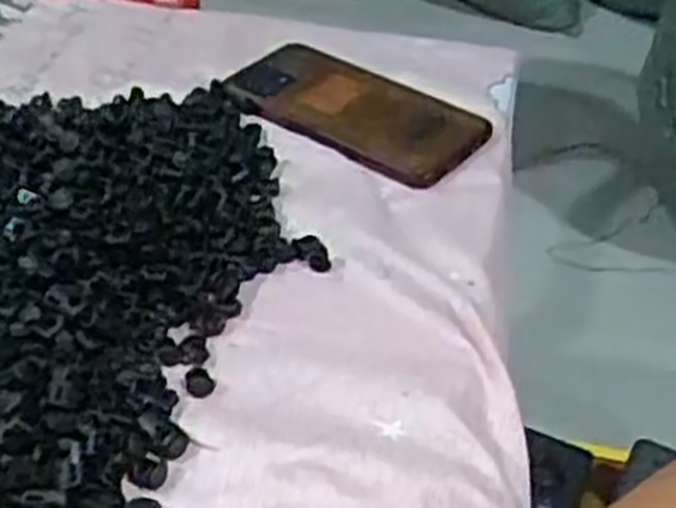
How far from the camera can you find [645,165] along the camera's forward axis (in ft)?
4.526

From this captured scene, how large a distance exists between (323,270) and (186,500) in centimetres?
15.2

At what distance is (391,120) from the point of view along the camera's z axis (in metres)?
0.613

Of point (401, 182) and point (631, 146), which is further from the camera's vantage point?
point (631, 146)

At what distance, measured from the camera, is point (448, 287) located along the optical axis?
1.613ft

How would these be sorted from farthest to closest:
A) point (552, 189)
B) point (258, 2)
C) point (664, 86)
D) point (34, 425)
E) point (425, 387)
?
point (258, 2), point (552, 189), point (664, 86), point (425, 387), point (34, 425)

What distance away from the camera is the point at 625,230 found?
52.86 inches

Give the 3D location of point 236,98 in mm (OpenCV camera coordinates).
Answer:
(-63, -97, 621)

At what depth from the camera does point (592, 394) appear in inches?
46.95

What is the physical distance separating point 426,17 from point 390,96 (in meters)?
1.337

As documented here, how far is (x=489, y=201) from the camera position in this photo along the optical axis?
559mm

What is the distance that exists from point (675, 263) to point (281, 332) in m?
0.940

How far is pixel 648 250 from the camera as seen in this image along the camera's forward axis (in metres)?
1.318

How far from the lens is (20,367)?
0.435 meters

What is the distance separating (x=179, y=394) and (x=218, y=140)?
0.181 m

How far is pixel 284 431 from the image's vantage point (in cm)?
42.5

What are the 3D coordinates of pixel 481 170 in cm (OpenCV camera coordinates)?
(8.3, -4.9, 57.8)

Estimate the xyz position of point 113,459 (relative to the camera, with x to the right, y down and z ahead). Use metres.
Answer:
(-0.092, 0.084, 0.405)

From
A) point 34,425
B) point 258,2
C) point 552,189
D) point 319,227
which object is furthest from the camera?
point 258,2

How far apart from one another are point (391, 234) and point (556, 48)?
1.427m

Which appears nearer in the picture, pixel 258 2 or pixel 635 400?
pixel 635 400

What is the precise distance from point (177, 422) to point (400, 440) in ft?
0.316

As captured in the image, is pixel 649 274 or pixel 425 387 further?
pixel 649 274
